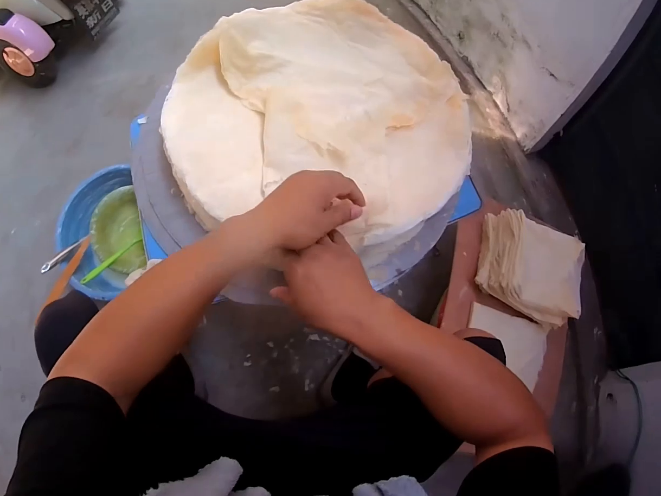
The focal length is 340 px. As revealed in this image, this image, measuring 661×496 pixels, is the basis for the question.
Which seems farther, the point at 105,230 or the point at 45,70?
the point at 45,70

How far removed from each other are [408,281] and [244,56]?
27.01 inches

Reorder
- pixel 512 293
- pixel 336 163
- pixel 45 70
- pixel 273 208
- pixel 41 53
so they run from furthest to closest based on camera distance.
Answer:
pixel 45 70
pixel 41 53
pixel 512 293
pixel 336 163
pixel 273 208

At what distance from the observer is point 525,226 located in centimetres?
63.9

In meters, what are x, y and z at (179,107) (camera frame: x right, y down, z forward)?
(-0.230, -0.218, 0.447)

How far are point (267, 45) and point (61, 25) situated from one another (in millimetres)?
1086

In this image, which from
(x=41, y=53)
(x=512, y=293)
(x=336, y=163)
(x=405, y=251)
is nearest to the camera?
(x=336, y=163)

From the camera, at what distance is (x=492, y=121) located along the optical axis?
3.732 feet

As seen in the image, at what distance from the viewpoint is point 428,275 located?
908mm

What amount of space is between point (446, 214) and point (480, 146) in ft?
2.354

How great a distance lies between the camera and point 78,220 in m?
0.693

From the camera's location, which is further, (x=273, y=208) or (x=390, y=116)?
(x=390, y=116)

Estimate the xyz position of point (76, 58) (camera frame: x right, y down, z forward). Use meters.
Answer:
(-1.057, -0.800, 0.938)

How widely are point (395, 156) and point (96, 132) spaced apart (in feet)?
3.128

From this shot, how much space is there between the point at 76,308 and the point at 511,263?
768 millimetres

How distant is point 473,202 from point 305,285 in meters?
0.414

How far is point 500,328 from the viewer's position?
67.0 centimetres

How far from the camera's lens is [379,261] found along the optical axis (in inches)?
20.53

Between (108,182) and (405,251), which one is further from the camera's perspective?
(108,182)

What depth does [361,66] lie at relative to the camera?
0.555m

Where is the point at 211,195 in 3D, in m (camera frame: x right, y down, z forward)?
(-0.159, -0.069, 0.423)

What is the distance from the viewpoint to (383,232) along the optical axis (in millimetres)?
426

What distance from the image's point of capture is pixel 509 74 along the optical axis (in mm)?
997
